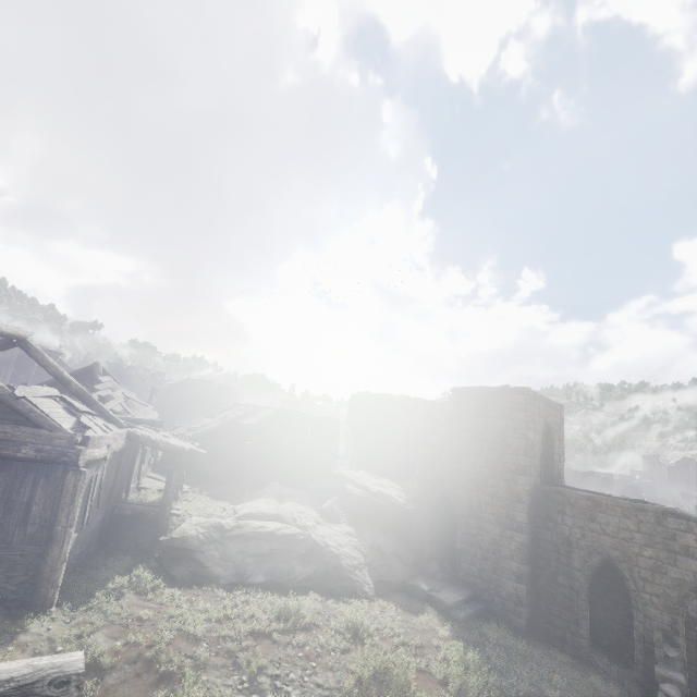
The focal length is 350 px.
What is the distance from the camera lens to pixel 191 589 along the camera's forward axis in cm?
1198

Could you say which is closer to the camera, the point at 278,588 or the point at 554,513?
the point at 278,588

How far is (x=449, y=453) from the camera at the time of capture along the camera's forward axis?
1911cm

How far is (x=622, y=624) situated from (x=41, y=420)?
951 inches

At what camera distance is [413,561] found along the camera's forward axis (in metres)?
18.1

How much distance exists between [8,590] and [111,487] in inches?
208

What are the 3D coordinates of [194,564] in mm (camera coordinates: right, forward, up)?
(-5759, 13023, -8079)

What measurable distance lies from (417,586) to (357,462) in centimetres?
2175

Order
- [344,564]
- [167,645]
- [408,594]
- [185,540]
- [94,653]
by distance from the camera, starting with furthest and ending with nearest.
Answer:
[408,594]
[344,564]
[185,540]
[167,645]
[94,653]

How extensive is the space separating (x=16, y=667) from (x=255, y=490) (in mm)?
21594

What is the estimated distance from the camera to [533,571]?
1592 cm

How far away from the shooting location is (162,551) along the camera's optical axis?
13055mm

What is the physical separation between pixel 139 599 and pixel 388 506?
1206 cm

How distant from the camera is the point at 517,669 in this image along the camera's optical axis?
11555 millimetres

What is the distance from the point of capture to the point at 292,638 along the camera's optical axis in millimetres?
10305

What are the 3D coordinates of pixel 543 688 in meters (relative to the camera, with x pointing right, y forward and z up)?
(6.17, 10.99, -10.73)

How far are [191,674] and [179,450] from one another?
28.1 ft

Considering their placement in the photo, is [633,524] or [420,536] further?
[420,536]

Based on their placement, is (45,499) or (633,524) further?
(633,524)

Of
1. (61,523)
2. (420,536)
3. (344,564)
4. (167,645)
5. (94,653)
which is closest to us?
(94,653)

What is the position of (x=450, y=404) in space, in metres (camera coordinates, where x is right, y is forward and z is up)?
(5.78, 19.78, -3.18)

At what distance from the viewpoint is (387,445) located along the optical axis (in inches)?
1284

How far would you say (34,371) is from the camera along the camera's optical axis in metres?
41.5
